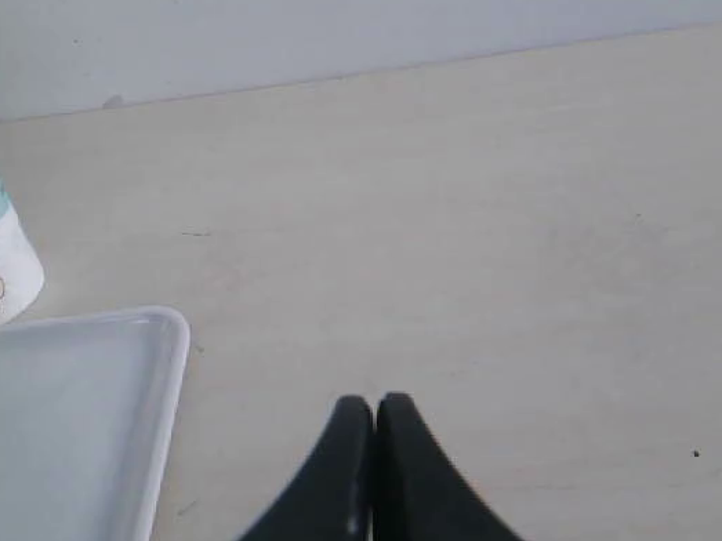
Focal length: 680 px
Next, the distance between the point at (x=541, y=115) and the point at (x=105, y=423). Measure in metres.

around 0.395 meters

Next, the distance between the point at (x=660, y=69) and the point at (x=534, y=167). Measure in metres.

around 0.193 meters

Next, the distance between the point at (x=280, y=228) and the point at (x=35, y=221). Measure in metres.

around 0.192 meters

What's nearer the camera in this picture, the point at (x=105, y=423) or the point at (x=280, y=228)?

the point at (x=105, y=423)

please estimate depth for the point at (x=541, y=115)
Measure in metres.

around 0.547 meters

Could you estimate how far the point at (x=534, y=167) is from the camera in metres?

around 0.486 meters

